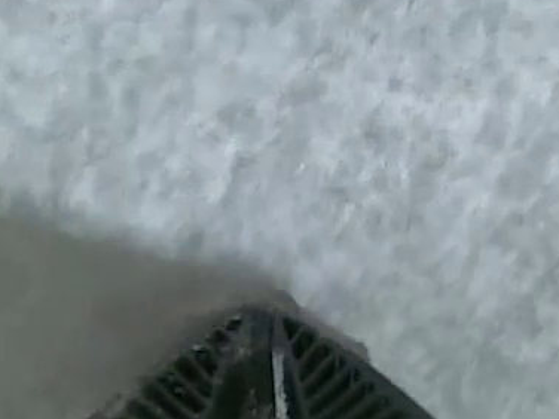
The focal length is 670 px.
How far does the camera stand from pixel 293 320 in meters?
0.124

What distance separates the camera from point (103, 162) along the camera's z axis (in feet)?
0.401

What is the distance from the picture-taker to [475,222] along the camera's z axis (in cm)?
13.2

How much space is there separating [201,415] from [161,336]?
0.094ft

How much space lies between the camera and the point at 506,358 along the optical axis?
0.136 m

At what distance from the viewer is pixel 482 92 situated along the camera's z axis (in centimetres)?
12.8

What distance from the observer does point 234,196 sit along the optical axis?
12.6cm

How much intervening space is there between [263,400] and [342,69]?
0.064 m

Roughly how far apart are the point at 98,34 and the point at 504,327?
0.095 meters

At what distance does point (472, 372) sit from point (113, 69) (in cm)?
9.1

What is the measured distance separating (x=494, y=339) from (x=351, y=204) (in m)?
0.041

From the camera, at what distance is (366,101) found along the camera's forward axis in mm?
126

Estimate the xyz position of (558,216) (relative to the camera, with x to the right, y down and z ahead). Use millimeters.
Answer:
(55, 1, 133)

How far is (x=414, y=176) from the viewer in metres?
0.129

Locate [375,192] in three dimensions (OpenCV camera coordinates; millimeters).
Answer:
(18, -3, 129)

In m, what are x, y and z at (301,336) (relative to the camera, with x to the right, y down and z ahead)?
(0.004, 0.023, 0.120)

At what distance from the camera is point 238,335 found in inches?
4.75
